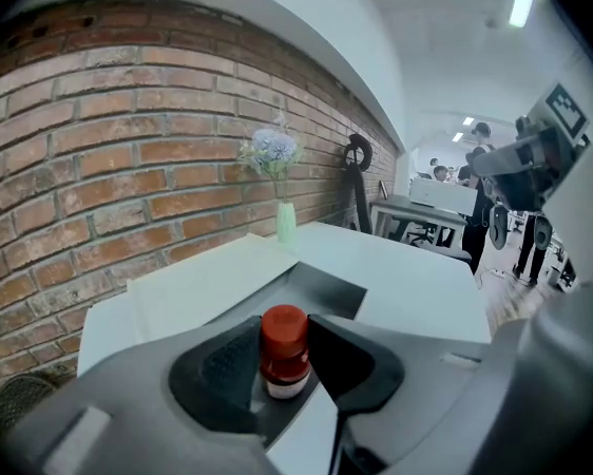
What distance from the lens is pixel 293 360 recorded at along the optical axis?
0.090 metres

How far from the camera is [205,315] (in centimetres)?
14.7

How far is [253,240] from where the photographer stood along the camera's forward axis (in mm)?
321

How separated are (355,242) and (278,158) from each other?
358 mm

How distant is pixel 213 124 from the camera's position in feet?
1.003

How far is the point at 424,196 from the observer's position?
4.329ft

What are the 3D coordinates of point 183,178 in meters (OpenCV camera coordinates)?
(-0.250, -0.132, 0.293)

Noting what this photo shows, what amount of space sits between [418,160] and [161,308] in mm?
3246

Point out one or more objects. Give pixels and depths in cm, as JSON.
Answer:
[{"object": "small bottle", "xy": [285, 355], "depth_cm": 8.6}]

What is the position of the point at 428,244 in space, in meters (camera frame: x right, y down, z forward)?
(2.368, 0.114, 2.422)

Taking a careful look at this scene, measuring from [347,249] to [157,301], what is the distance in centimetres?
45.4

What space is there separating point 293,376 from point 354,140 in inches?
33.33

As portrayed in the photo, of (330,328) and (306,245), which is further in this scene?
(306,245)

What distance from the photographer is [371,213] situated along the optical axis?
4.578 ft

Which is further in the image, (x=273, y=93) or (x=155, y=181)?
(x=273, y=93)

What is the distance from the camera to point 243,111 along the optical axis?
1.147 feet

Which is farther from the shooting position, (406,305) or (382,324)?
(406,305)

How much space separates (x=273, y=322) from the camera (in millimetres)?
93
